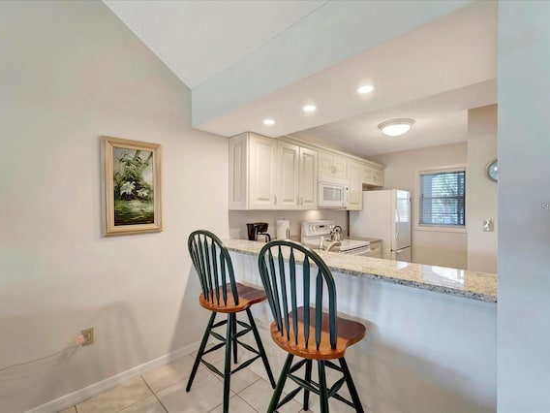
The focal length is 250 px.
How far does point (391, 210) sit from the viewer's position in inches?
158

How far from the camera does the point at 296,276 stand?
69.2 inches

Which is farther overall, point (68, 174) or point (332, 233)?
point (332, 233)

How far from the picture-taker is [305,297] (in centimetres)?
117

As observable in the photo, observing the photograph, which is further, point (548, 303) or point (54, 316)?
point (54, 316)

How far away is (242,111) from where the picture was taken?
6.65 feet

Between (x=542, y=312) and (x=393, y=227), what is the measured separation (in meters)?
3.32

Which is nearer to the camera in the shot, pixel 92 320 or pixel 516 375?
pixel 516 375

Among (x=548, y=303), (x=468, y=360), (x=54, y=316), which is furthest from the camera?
(x=54, y=316)

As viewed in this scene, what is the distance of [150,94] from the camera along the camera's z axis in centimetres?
214

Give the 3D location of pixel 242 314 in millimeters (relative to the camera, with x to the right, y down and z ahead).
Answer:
(-287, 949, 2224)

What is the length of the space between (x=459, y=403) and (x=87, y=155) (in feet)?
8.58

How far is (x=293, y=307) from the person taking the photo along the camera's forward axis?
125 centimetres

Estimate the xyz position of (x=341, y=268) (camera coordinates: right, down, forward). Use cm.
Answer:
(36, 34, 140)

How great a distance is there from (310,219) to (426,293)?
2.65m

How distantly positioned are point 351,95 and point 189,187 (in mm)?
1596

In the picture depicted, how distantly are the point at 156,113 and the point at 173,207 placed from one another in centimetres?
83

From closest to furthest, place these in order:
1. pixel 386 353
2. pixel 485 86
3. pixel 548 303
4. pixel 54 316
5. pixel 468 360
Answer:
pixel 548 303, pixel 468 360, pixel 386 353, pixel 54 316, pixel 485 86

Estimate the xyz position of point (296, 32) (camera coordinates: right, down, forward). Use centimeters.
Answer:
(13, -105, 153)

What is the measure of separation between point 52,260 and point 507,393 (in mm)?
2456

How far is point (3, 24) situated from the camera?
60.4 inches

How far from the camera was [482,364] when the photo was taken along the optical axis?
1.10 metres

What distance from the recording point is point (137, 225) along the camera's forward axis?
206 centimetres
